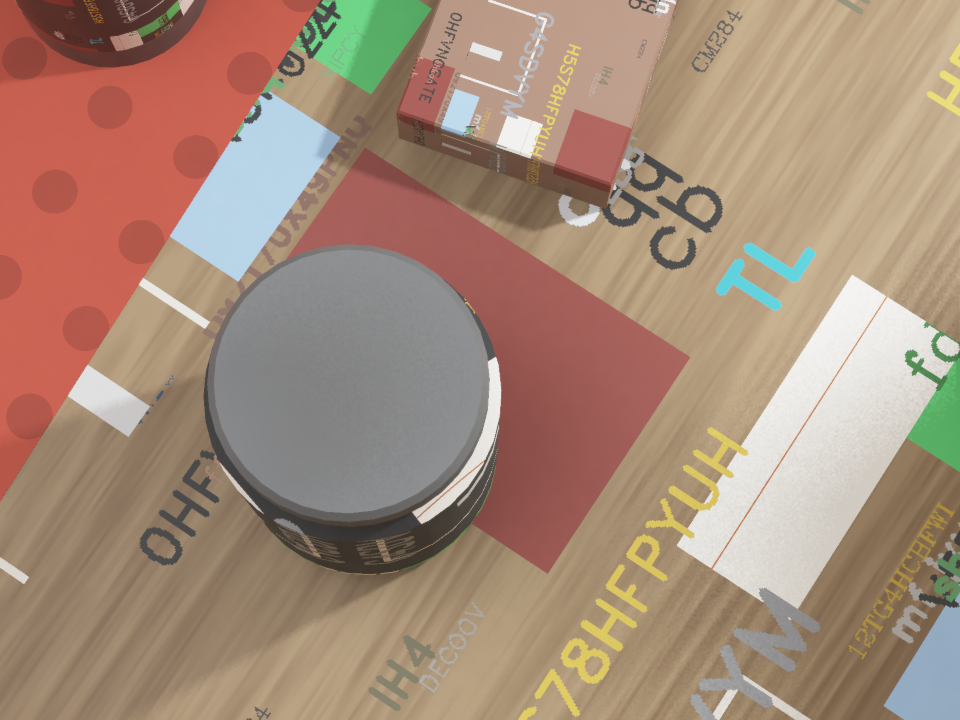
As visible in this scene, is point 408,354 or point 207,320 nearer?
point 408,354

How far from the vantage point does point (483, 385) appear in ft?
1.82

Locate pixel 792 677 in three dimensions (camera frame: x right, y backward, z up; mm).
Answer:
(98, -656, -99)

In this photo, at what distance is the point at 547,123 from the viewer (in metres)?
0.66

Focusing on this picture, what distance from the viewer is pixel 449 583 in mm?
662

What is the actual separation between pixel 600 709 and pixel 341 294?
6.87 inches

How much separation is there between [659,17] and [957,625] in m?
0.21

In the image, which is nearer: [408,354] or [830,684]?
[408,354]

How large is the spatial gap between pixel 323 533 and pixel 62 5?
0.19 metres

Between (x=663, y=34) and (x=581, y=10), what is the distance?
0.089 feet

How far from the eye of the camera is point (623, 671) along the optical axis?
0.66m

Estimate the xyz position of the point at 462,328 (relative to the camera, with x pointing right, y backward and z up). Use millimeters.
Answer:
(-5, -558, 8)

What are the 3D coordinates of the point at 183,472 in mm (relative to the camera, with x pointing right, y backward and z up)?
(-95, -668, -36)

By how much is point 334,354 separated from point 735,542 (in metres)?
0.17

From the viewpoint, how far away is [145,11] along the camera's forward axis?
658 millimetres

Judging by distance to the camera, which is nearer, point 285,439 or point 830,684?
point 285,439

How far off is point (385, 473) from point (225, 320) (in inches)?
2.36

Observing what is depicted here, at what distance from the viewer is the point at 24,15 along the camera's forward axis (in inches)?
26.99

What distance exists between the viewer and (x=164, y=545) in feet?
2.18

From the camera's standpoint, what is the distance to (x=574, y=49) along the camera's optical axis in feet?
2.19

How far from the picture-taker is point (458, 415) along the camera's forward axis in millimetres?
553
